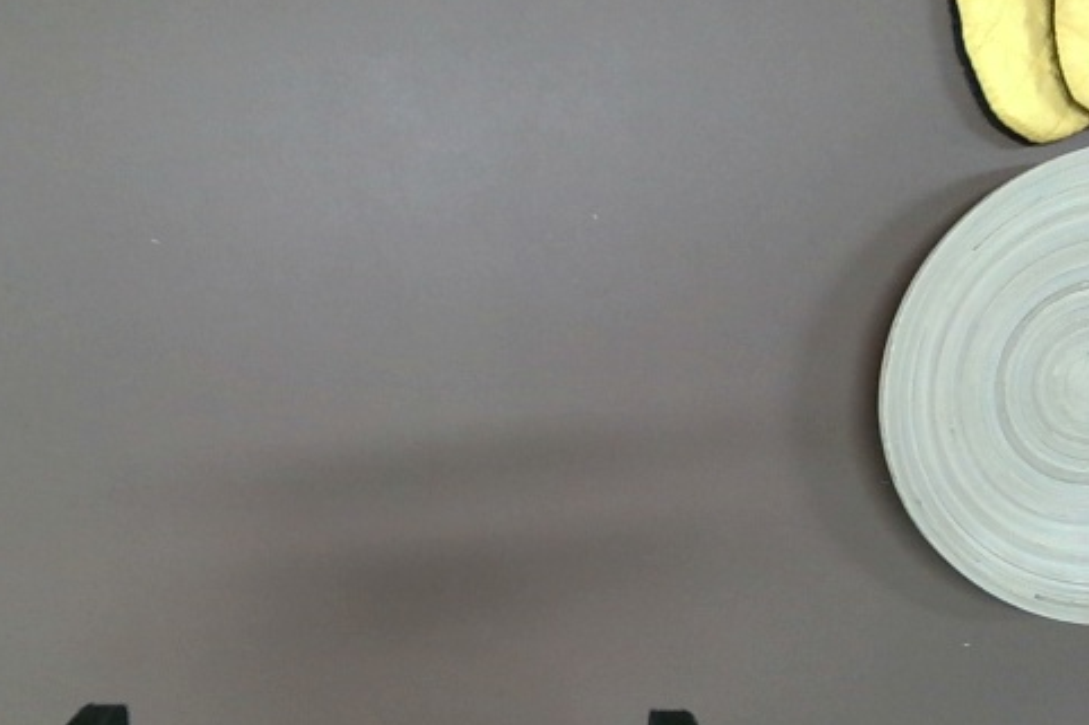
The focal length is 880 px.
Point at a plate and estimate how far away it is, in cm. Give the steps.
Location: (1020, 398)
Edges: (1021, 177), (1021, 606)
Span in pixels = 606 - 177 = 429 px
Actual span: about 26.6 cm
Distance from the camera = focal length * actual span / span in pixels = 880 * 26.6 / 429 = 54.6 cm
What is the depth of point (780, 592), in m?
0.585
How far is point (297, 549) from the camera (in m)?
0.585
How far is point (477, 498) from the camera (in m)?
0.578
